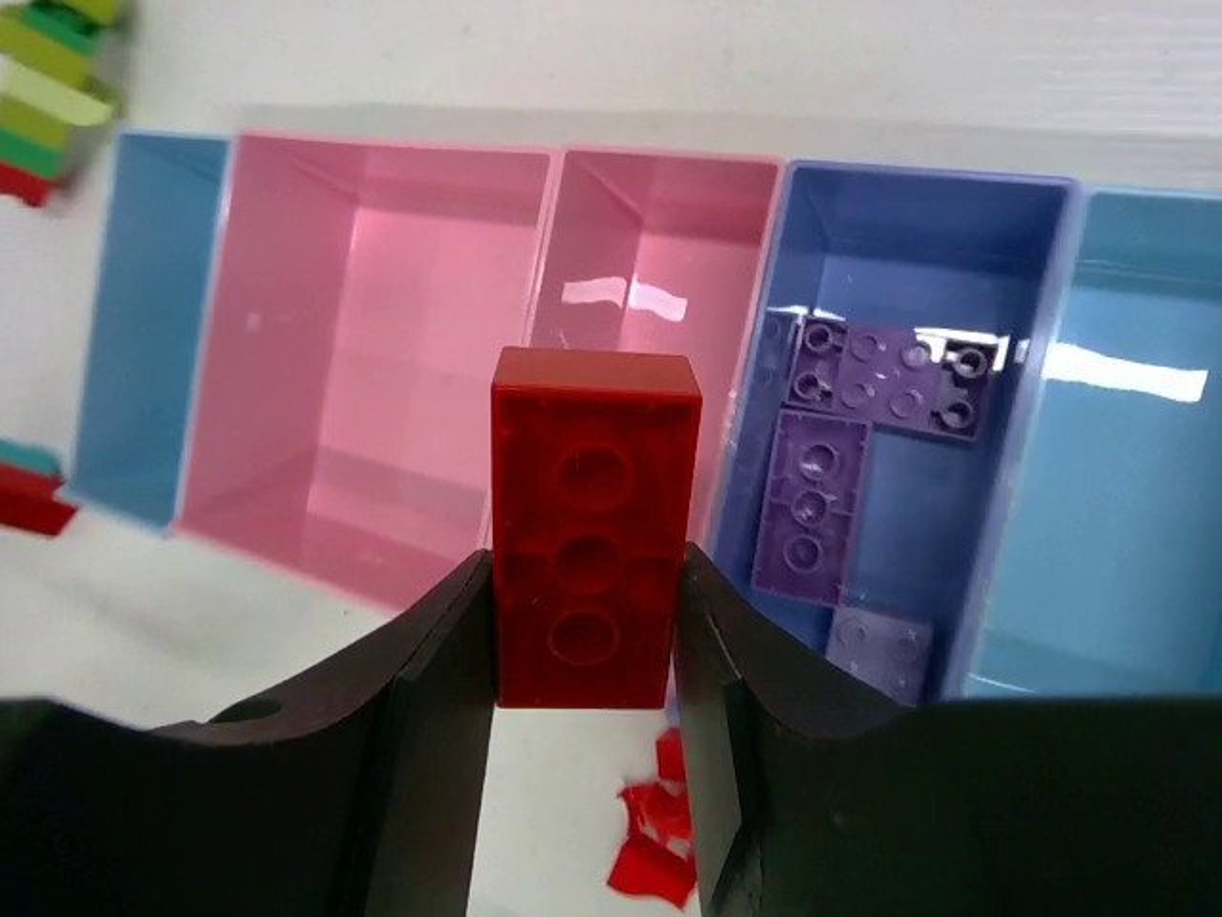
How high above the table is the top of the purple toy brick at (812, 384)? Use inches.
1.1
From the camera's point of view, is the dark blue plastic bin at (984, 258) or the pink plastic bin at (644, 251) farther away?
pink plastic bin
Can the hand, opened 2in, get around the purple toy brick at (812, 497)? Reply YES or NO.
YES
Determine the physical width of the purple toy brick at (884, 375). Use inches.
1.3
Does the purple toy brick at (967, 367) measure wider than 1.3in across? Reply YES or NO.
NO
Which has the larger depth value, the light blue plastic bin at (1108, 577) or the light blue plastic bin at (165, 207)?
light blue plastic bin at (165, 207)
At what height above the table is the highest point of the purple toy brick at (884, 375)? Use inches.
1.1
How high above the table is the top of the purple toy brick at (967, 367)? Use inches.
1.1
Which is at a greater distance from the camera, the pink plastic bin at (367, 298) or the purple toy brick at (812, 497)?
pink plastic bin
